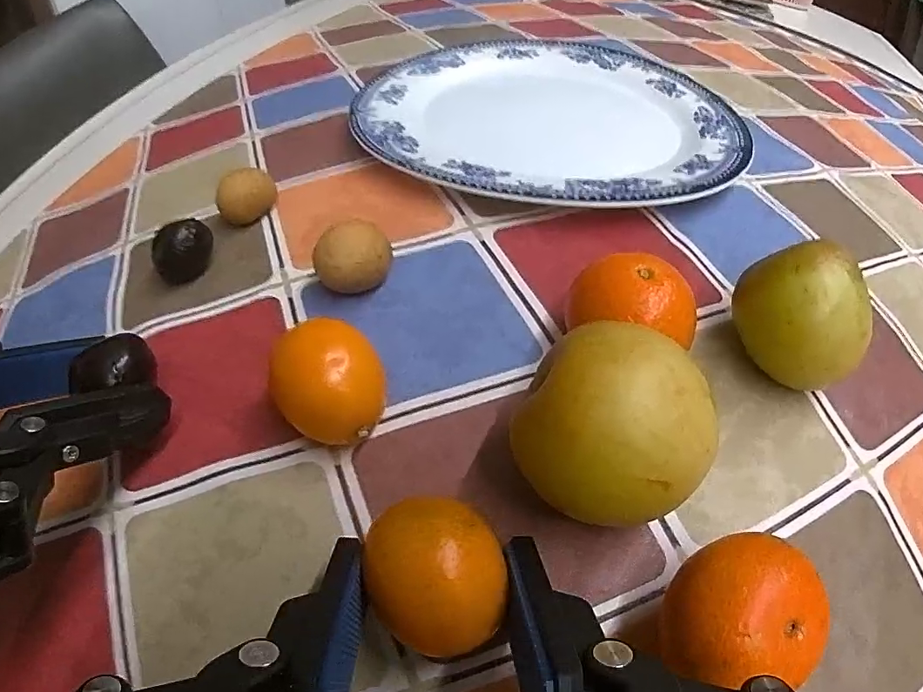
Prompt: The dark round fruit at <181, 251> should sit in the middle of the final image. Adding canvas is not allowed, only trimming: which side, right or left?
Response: right

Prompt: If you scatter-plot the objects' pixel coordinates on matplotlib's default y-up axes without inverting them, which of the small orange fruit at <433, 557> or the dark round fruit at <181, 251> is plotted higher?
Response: the small orange fruit

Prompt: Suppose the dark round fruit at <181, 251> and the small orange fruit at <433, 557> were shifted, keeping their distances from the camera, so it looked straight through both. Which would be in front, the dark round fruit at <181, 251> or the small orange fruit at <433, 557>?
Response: the small orange fruit

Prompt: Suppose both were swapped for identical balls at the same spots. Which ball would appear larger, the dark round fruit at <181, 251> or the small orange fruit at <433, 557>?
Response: the small orange fruit

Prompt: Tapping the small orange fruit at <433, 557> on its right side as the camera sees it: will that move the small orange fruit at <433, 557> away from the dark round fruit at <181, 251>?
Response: no

